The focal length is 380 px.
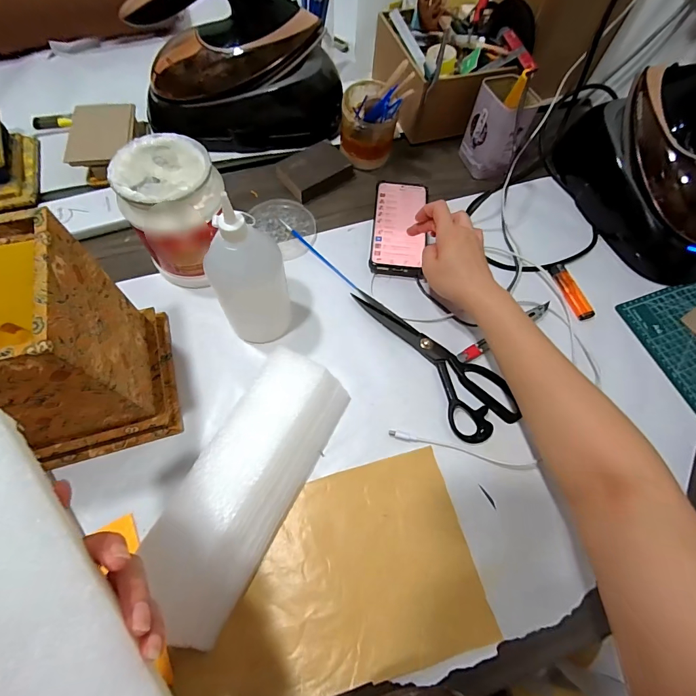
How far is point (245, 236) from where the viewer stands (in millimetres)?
341

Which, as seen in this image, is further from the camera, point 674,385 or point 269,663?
point 674,385

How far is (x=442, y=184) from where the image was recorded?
23.15 inches

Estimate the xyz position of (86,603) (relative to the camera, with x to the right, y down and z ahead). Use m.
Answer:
(-0.127, 0.124, 0.182)

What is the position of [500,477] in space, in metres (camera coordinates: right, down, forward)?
(0.167, 0.142, 0.412)

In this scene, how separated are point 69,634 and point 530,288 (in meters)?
0.553

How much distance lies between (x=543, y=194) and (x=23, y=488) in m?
0.695

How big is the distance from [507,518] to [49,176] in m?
0.769

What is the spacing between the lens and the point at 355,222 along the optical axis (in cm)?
54.8

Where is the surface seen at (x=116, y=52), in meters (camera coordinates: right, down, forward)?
(-0.430, -0.550, 0.699)

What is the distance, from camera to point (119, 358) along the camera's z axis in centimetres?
33.6

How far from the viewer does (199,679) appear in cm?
32.6

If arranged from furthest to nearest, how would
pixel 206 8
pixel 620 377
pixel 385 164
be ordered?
pixel 206 8, pixel 385 164, pixel 620 377

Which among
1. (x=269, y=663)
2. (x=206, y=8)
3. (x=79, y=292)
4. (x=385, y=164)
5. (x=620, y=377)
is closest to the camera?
(x=79, y=292)

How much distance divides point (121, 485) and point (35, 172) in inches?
18.89

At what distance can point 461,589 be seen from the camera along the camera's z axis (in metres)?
0.365

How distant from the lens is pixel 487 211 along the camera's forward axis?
0.576m

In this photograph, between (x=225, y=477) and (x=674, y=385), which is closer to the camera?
(x=225, y=477)

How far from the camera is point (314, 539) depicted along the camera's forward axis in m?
0.378

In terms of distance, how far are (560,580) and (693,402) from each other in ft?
0.934

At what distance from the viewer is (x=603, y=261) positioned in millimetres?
539

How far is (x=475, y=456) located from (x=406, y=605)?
164 mm

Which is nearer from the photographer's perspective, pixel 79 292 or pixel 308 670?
pixel 79 292
